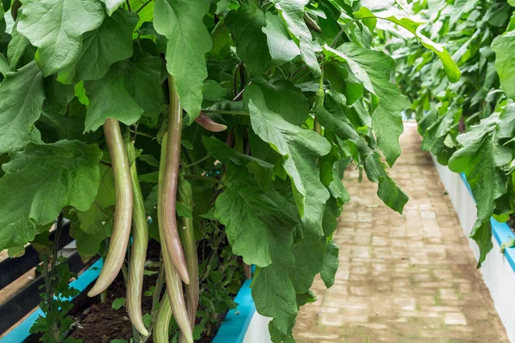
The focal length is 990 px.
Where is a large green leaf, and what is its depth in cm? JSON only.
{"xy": [293, 155], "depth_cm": 159.3}
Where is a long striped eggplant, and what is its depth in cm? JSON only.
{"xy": [172, 185], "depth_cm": 161.2}
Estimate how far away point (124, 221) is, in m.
1.57
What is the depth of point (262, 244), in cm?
168.7
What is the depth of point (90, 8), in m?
1.46
